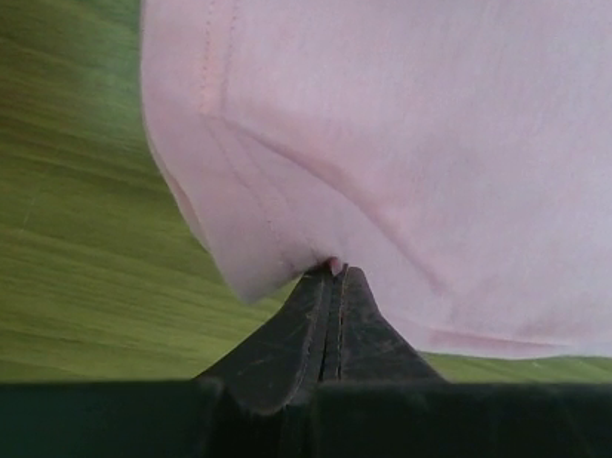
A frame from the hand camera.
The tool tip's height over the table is 33 mm.
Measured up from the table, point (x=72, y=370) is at 0 mm.
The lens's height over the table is 160 mm.
